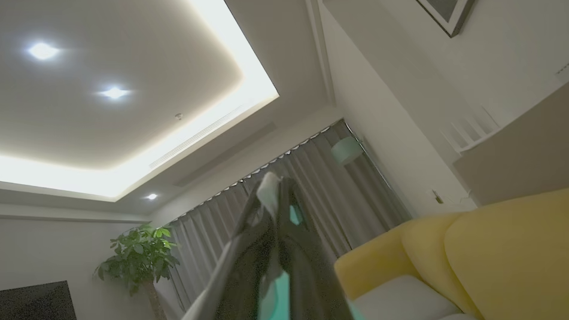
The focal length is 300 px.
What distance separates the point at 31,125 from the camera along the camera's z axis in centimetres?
209.5

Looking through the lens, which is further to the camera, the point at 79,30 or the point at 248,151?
the point at 248,151

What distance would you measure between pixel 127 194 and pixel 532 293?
138.86 inches

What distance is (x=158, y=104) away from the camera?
2.567 m

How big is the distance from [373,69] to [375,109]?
0.473m

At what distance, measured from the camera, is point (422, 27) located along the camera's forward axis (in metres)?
1.558

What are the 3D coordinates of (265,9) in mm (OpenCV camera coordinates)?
(-133, -1034, 2040)

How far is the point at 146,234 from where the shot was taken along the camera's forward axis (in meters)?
3.158

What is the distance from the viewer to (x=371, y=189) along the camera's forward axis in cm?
343.3

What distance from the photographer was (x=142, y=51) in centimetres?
202.2

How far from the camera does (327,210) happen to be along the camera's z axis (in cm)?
349.5

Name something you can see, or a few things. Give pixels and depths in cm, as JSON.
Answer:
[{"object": "yellow sofa", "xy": [548, 261], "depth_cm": 54.8}]

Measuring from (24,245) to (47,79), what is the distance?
146.9cm

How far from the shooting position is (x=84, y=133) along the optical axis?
243.9cm

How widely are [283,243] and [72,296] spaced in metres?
3.226

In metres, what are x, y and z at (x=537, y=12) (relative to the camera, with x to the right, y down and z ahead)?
(0.788, -0.461, 0.922)

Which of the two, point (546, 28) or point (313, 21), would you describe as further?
point (313, 21)

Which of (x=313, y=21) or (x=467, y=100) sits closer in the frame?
(x=467, y=100)
